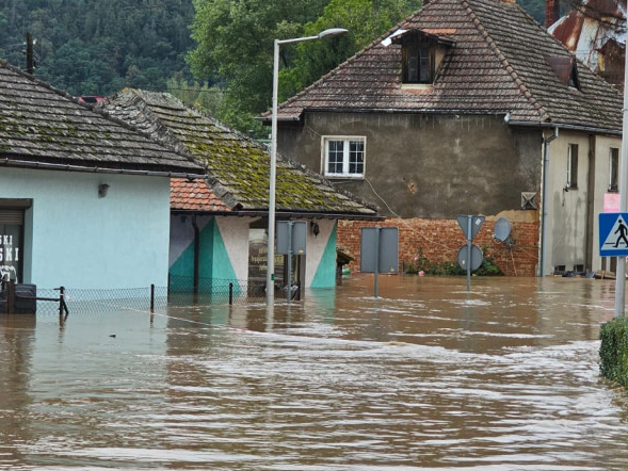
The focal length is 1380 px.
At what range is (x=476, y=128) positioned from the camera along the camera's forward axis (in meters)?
50.6

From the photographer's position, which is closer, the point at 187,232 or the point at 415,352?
the point at 415,352

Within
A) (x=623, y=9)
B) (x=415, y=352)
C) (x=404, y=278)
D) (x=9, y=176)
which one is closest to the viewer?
(x=415, y=352)

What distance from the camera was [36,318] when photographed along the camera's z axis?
2799 cm

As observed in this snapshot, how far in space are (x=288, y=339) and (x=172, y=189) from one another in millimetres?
13240

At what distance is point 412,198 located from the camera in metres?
51.7

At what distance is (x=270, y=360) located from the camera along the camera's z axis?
2134 centimetres

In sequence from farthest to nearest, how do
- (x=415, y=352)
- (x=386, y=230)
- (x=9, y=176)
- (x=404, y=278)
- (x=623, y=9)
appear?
(x=623, y=9)
(x=404, y=278)
(x=386, y=230)
(x=9, y=176)
(x=415, y=352)

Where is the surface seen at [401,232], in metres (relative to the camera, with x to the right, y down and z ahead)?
(3.29, -0.10, 51.76)

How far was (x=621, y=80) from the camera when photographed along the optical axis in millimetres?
62437

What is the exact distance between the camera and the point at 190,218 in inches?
1475

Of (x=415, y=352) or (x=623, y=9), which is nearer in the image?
(x=415, y=352)

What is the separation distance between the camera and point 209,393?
17117 mm

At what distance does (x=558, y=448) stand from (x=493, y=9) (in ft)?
146

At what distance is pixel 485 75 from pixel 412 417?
121ft

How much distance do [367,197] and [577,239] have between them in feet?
27.1

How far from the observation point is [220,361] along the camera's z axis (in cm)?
2098

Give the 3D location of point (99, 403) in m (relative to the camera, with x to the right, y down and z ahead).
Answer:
(-2.47, 1.94, 15.96)

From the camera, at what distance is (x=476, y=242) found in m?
50.8

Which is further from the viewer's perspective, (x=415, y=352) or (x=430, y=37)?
(x=430, y=37)

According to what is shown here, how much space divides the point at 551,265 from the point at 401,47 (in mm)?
10143

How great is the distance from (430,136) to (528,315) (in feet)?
64.4

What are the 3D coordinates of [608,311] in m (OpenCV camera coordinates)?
(7.36, 1.91, 34.33)
